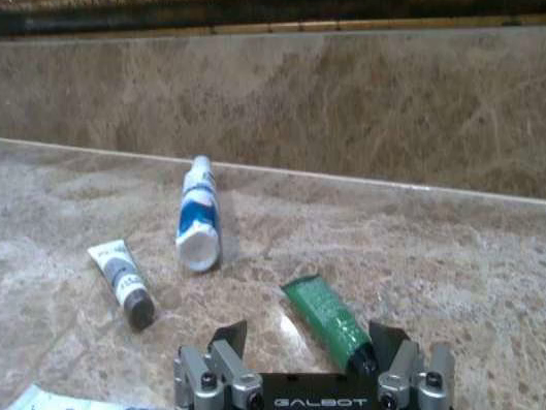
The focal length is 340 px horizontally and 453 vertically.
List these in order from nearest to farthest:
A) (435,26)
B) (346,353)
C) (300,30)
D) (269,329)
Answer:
(346,353)
(269,329)
(435,26)
(300,30)

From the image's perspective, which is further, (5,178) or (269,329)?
(5,178)

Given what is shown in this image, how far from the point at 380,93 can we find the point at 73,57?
422 mm

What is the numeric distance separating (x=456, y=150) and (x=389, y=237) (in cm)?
10.0

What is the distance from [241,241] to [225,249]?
1.7 cm

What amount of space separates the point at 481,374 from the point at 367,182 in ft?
0.660

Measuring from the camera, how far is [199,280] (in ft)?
1.021

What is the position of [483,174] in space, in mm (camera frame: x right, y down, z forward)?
(213, -23, 328)

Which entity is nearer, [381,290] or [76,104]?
[381,290]

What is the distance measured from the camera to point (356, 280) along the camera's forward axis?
0.283 metres

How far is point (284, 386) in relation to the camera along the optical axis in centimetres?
12.9

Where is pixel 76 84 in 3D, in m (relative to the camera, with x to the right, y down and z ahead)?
(-0.284, -0.131, 0.512)

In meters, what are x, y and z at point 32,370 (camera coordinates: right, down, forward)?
(-0.185, 0.096, 0.265)

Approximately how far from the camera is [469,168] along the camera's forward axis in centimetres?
33.3

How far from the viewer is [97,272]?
13.34 inches

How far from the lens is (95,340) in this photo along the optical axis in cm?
27.8

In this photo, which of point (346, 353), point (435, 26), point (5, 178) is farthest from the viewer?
point (5, 178)

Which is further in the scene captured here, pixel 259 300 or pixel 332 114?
pixel 332 114

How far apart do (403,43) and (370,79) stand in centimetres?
3.9

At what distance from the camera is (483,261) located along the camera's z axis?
27.5 cm

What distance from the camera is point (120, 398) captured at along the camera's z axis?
0.238 meters

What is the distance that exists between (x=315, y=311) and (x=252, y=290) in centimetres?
6.8

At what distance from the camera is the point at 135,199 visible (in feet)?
1.407
